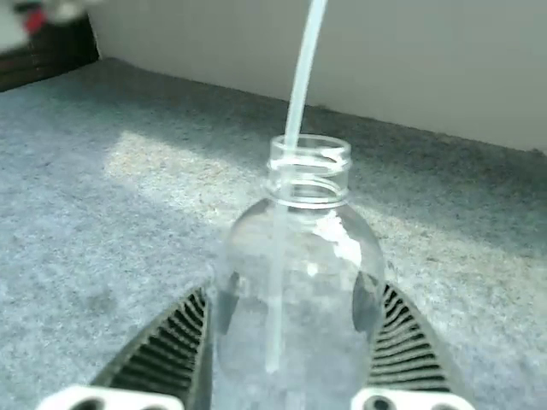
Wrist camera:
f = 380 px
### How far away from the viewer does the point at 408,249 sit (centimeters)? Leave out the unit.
28.9

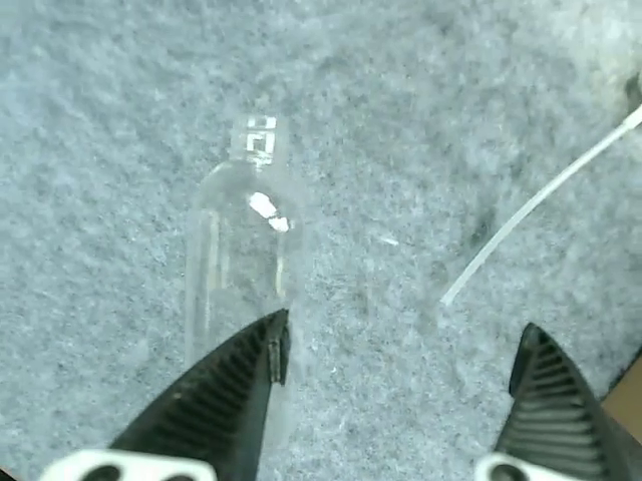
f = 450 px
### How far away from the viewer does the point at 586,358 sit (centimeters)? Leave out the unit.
19.0

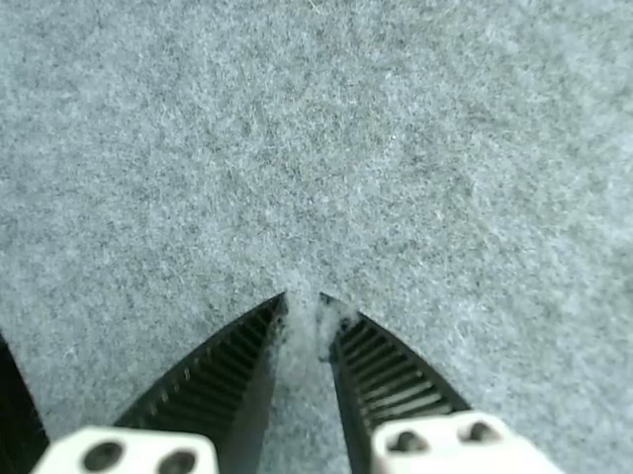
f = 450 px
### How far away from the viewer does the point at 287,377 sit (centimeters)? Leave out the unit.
12.7

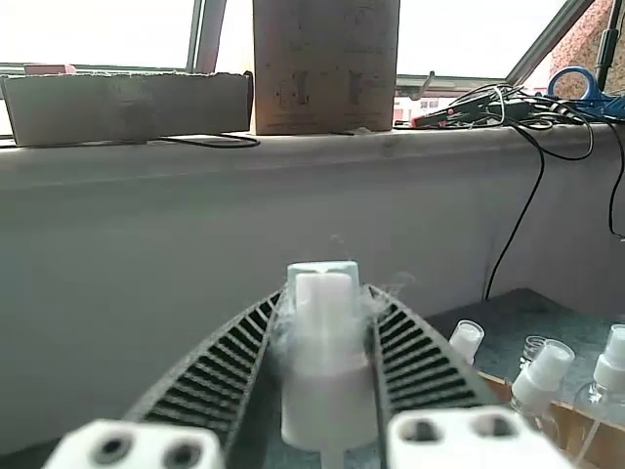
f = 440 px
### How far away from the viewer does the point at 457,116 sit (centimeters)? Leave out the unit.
65.5

